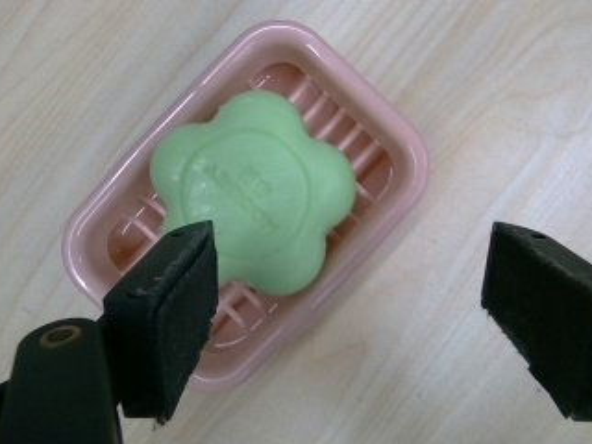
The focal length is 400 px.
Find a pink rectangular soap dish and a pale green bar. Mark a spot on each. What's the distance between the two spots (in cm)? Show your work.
Pink rectangular soap dish: at (391, 130), depth ≈ 13.9 cm
Pale green bar: at (252, 189), depth ≈ 11.8 cm
Difference across the image ≈ 5.0 cm
Depth difference = 13.9 - 11.8 = 2.1 cm
Total distance = √(difference across the image² + depth difference²) = √(5.0² + 2.1²) = 5.4 cm
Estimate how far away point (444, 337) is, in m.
0.171
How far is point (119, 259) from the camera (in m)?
0.153
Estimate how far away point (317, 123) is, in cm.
15.7
